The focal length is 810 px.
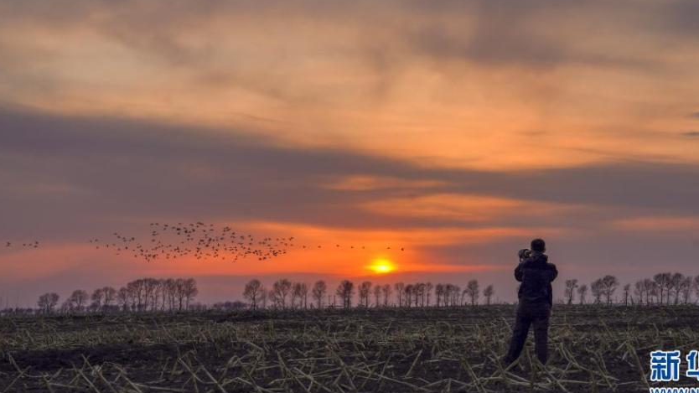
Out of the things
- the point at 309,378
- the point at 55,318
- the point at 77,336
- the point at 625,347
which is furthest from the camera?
the point at 55,318

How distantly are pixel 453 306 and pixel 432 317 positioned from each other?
29372mm

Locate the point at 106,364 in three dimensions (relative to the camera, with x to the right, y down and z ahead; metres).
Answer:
(-6.38, 4.42, 21.30)

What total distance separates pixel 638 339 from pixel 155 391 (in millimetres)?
12828

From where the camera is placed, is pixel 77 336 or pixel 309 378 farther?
pixel 77 336

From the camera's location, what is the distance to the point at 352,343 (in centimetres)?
2305

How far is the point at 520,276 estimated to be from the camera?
18.2 meters

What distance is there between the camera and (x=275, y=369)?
19.4m

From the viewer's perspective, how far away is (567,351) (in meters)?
18.9

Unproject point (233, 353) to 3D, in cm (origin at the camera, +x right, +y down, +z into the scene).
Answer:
(-324, 438, 2260)

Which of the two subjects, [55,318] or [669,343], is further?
[55,318]

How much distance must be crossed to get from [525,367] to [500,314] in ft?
98.0

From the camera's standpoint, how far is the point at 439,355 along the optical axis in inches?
776

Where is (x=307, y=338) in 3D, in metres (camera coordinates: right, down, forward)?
(-1.29, 4.36, 24.73)

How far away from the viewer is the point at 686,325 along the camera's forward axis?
31682 millimetres

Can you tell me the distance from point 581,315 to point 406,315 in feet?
31.0

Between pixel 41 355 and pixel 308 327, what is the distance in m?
13.6

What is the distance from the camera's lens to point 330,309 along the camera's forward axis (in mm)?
58468

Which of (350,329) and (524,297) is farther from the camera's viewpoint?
(350,329)

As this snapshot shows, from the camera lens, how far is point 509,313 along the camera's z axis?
4869cm

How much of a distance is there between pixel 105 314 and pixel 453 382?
4289 centimetres

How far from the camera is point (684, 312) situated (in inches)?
1763

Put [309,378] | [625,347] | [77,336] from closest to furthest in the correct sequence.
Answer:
[309,378]
[625,347]
[77,336]
